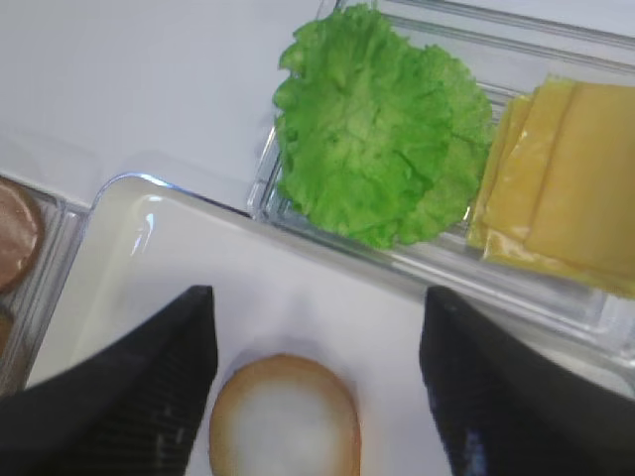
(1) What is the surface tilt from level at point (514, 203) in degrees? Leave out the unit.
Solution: 2
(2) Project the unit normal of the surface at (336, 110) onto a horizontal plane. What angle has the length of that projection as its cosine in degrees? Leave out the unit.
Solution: 19
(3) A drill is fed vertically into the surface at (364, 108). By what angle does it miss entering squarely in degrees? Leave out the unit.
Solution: 46
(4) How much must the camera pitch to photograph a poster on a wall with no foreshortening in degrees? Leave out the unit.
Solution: 72
